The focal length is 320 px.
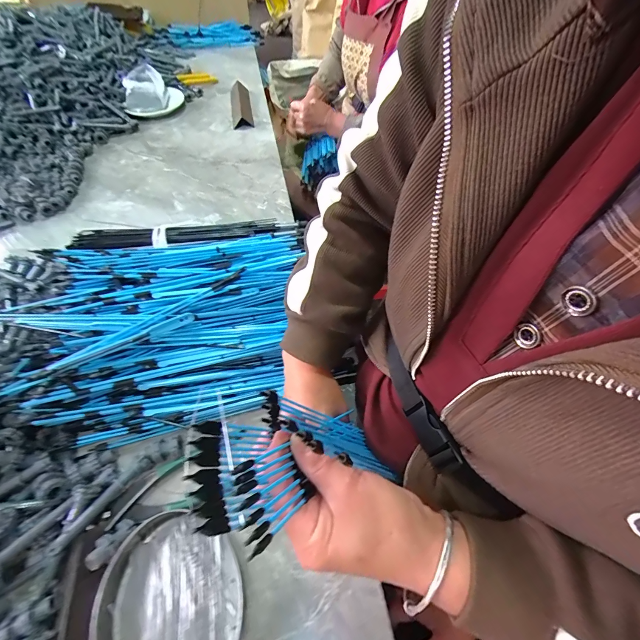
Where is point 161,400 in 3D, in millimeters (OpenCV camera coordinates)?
(-176, 90, 356)

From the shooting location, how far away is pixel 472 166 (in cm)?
13.9

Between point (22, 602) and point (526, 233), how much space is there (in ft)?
1.54

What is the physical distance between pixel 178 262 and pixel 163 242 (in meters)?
0.10

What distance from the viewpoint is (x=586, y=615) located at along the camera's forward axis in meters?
0.16

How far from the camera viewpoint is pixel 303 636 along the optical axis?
269 millimetres

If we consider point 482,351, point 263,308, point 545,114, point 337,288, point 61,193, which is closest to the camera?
point 545,114

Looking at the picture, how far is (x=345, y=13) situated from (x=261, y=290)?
0.88 m

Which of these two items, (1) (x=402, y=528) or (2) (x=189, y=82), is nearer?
(1) (x=402, y=528)

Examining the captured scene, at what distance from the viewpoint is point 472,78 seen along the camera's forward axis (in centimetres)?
13.4

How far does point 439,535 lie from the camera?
194mm

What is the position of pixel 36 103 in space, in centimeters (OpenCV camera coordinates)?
(-65.5, -50.1, 74.1)

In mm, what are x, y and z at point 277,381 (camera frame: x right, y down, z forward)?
(-50, 73, 381)

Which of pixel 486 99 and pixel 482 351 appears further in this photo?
pixel 482 351

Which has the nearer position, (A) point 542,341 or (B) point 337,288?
(A) point 542,341

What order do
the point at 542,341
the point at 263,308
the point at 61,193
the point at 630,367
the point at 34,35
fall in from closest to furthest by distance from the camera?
the point at 630,367 → the point at 542,341 → the point at 263,308 → the point at 61,193 → the point at 34,35

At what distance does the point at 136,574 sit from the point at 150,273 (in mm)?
311

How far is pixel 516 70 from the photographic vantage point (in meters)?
0.12

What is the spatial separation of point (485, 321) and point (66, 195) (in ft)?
2.50

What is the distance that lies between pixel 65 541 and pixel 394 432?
0.30 metres

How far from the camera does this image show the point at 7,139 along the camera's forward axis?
68.7cm

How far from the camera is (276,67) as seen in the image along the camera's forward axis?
4.354 ft

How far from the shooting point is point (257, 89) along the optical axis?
891 millimetres
